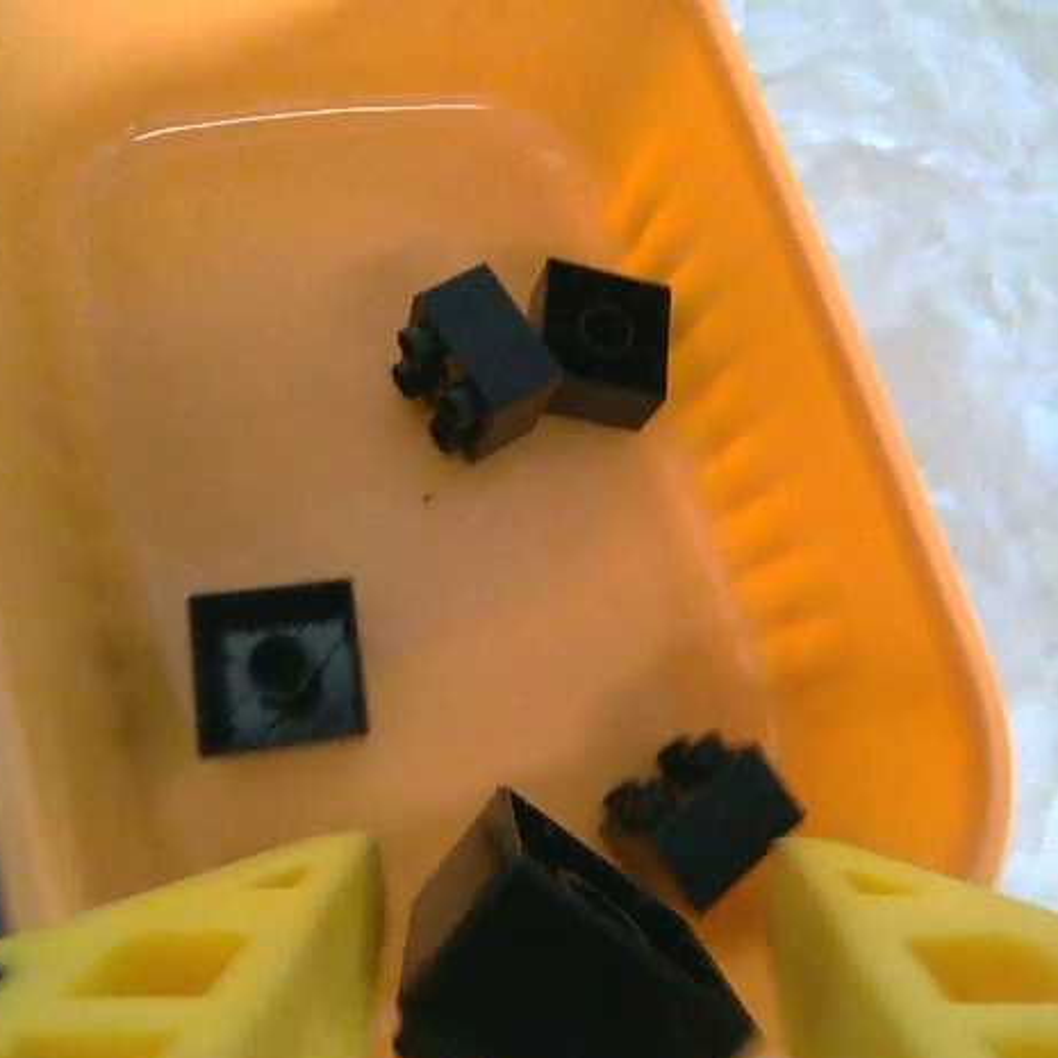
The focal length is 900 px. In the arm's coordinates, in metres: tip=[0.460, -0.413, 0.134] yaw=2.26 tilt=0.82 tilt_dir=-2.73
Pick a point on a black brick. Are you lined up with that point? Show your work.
Black brick: pixel (551, 968)
Spot straight below the gripper: (577, 880)
Offset right in the picture ≈ -0.003 m
Offset up in the picture ≈ -0.008 m
Picture right, in the arm's axes = (cos(yaw), sin(yaw)) = (cos(2.26), sin(2.26)) = (-0.636, 0.772)
Picture up, in the arm's axes = (-sin(yaw), cos(yaw)) = (-0.772, -0.636)
Move = offset right · picture right + offset up · picture up = -0.003 · (-0.636, 0.772) + (-0.008) · (-0.772, -0.636) = (0.008, 0.003) m
Target = tip + move = (0.460, -0.413) + (0.008, 0.003) = (0.468, -0.410) m
Length of the move = √(0.008² + 0.003²) = 0.009 m
Lined up (within 0.02 m)? 0.009 < 0.02, so yes
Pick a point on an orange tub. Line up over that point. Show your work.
Orange tub: pixel (858, 592)
Spot straight below the gripper: (577, 880)
Offset right in the picture ≈ 0.081 m
Offset up in the picture ≈ 0.056 m
Picture right, in the arm's axes = (cos(yaw), sin(yaw)) = (cos(2.26), sin(2.26)) = (-0.636, 0.772)
Picture up, in the arm's axes = (-sin(yaw), cos(yaw)) = (-0.772, -0.636)
Move = offset right · picture right + offset up · picture up = 0.081 · (-0.636, 0.772) + 0.056 · (-0.772, -0.636) = (-0.095, 0.027) m
Target = tip + move = (0.460, -0.413) + (-0.095, 0.027) = (0.365, -0.386) m
Length of the move = √((-0.095)² + 0.027²) = 0.099 m
Lined up before the move (within 0.02 m)? 0.099 ≥ 0.02, so no
